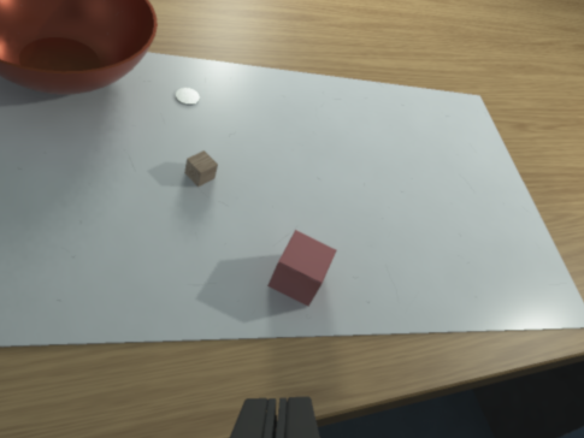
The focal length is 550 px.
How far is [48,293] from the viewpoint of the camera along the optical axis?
1.314ft

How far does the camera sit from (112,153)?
1.618ft

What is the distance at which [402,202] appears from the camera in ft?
1.809

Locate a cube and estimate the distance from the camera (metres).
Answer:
(302,267), 0.424 metres

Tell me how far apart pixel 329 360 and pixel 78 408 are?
0.181m

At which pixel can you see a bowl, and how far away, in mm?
[49,22], 561 mm

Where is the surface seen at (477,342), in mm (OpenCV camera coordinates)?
(163, 108, 473)

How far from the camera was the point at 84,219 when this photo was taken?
0.445m

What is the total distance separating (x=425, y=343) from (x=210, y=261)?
19.4 centimetres

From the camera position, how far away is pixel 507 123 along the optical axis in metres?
0.691

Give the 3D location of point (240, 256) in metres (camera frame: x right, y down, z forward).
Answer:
(-0.044, 0.032, 0.461)

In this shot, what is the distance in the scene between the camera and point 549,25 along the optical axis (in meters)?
0.897

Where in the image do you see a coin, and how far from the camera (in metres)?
(187,96), 0.560 metres

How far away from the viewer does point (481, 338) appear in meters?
0.476

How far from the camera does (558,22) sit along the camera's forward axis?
0.914 metres
